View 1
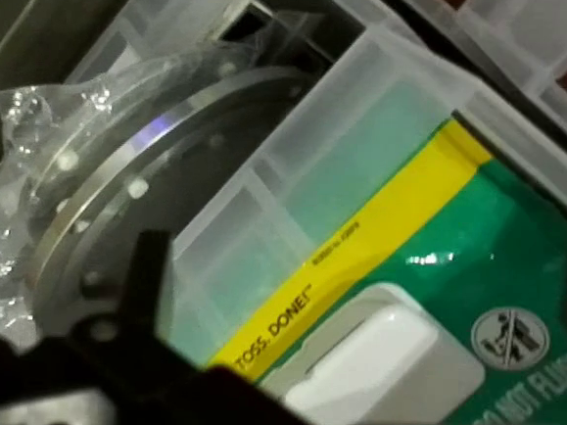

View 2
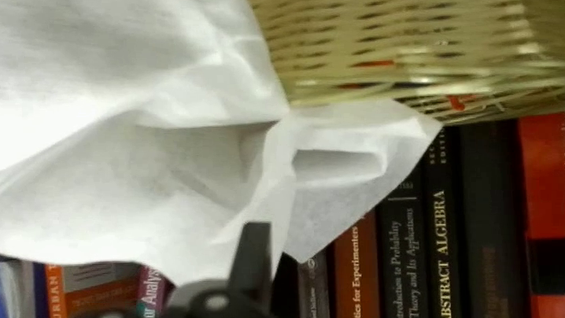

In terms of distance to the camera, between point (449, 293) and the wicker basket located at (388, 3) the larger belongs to point (449, 293).
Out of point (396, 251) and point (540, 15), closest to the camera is point (540, 15).
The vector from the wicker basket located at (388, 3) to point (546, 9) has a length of 5.0 centimeters.
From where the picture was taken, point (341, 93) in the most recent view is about 17.6 centimeters away.
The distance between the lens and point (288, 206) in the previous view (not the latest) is 28.2 centimeters.
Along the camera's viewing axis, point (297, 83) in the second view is 18.2 centimeters out.
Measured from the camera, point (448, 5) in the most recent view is 17.9 centimeters away.
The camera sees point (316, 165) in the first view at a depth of 27.8 centimeters.
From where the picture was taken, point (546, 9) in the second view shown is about 17.8 centimeters away.
